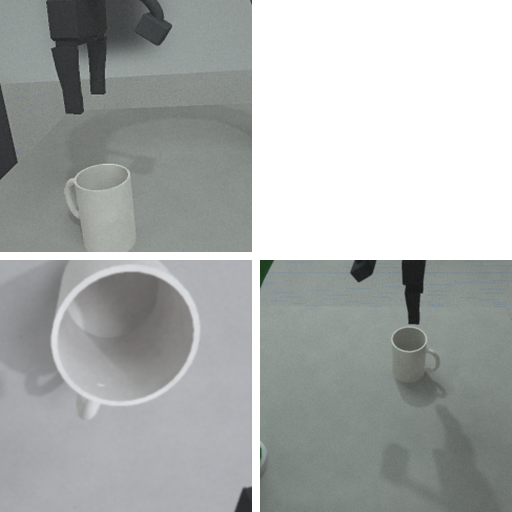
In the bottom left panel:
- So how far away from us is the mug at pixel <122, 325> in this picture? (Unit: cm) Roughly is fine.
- Approx. 30 cm.
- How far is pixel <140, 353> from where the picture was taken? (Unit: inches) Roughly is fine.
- Approx. 10 in.
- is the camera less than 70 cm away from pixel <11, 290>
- Yes.
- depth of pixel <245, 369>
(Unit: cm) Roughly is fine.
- Approx. 33 cm.
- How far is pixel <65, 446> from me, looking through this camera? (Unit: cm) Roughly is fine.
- Approx. 35 cm.
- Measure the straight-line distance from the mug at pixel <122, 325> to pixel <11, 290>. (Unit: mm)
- Approx. 93 mm.
